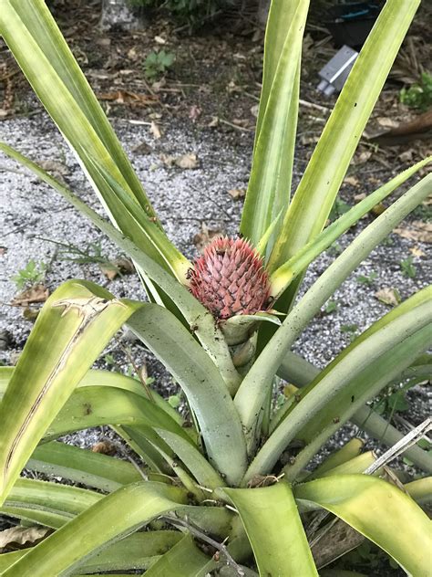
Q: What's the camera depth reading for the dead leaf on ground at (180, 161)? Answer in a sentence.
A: The camera is separated from the dead leaf on ground at (180, 161) by 1.5 m.
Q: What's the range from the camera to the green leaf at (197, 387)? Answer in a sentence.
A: Looking through the camera, the green leaf at (197, 387) is about 0.7 m away.
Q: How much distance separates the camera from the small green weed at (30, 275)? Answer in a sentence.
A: The distance between the lens and the small green weed at (30, 275) is 1.2 m.
